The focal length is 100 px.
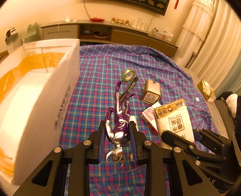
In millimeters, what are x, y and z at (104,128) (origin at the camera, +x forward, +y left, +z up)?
(107, 17, -34)

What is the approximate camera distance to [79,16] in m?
1.13

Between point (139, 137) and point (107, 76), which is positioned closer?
point (139, 137)

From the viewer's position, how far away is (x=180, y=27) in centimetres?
134.9

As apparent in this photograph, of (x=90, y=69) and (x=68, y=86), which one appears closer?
(x=68, y=86)

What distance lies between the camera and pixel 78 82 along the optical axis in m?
0.28

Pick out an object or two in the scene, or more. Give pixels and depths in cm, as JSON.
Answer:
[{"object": "box", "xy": [42, 94], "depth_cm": 9.4}]

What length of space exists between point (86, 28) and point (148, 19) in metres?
1.08

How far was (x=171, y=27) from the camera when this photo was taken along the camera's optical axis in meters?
1.38

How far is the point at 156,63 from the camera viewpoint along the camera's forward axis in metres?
0.45

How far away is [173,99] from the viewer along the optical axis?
31.6 cm

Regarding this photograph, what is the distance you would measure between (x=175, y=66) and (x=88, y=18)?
1.59 metres

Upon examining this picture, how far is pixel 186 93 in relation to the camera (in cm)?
38.1

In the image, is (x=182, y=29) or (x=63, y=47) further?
(x=182, y=29)

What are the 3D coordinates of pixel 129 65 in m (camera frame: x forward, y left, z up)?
(0.400, -0.037, 0.135)

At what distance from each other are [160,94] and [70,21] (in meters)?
1.58

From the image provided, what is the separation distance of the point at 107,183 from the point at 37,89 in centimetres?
30.4

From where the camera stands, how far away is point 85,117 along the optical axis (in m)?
0.22
